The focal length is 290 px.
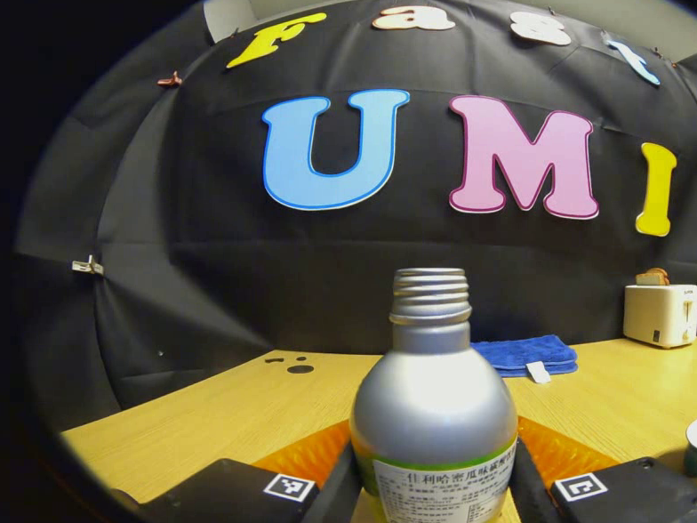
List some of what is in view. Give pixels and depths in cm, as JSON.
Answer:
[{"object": "bottle", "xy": [433, 441], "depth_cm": 6.3}, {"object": "table", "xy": [633, 397], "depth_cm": 15.7}]

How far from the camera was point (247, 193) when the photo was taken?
1.639 ft

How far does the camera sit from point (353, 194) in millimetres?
457

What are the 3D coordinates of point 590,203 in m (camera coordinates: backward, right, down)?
(-0.367, 0.423, -0.138)

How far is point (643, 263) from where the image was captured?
35.1cm

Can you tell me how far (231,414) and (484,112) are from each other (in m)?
0.633

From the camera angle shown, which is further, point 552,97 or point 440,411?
point 552,97

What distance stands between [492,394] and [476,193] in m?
0.414

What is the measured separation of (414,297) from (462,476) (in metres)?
0.068

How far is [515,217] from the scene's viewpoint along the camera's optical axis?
40.7 centimetres

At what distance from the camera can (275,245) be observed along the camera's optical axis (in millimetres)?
500

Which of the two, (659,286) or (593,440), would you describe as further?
(659,286)

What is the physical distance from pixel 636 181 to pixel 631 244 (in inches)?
6.33

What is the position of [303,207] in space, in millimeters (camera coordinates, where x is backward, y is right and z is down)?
(-476, -80, -103)

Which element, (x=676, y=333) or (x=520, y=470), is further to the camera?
(x=676, y=333)

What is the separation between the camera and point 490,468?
59mm

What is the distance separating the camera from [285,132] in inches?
18.66
